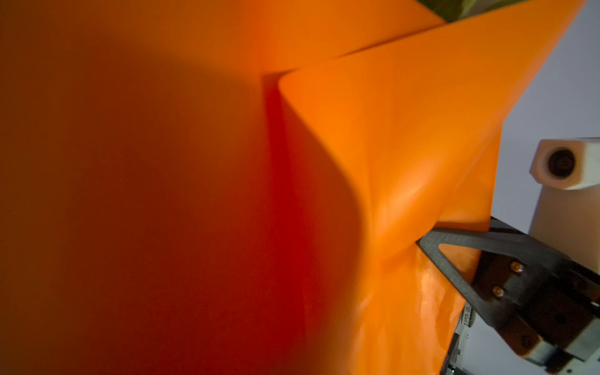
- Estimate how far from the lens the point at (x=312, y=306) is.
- About 3.1 inches
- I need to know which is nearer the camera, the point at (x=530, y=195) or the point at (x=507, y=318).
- The point at (x=507, y=318)
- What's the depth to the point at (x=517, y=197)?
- About 19.2 inches
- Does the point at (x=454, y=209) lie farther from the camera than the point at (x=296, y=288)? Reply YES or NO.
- YES
